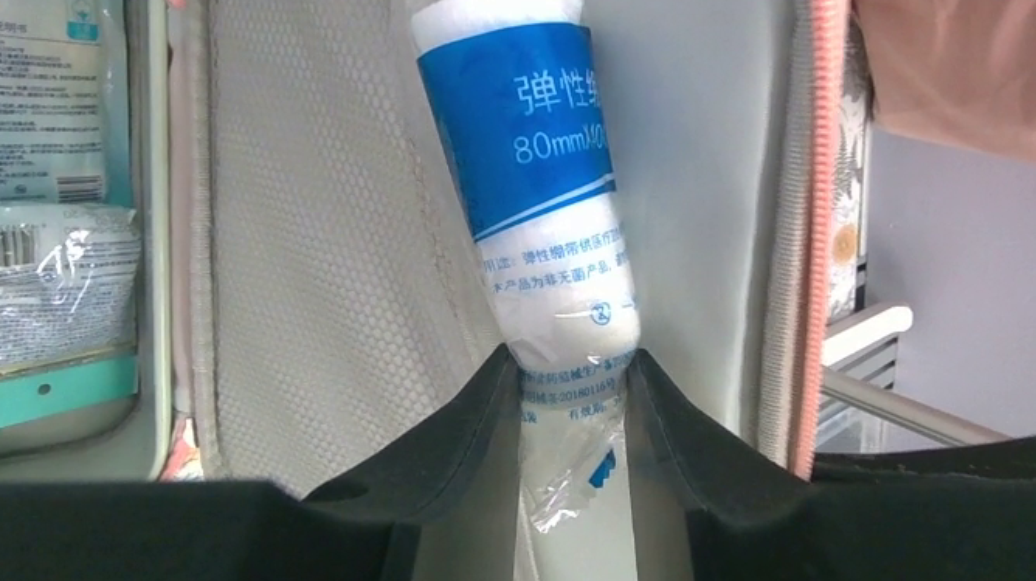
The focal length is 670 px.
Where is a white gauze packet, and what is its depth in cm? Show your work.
Location: (50, 254)
Edges: (33, 367), (39, 204)
Size in pixels = sqrt((39 - 33)**2 + (367 - 204)**2) = 163 px
True size ~ 6.7 cm
Depth = focal length * true size / size in pixels = 670 * 6.7 / 163 = 27.5 cm
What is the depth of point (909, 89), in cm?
54.5
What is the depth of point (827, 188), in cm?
12.3
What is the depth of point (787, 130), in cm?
12.2
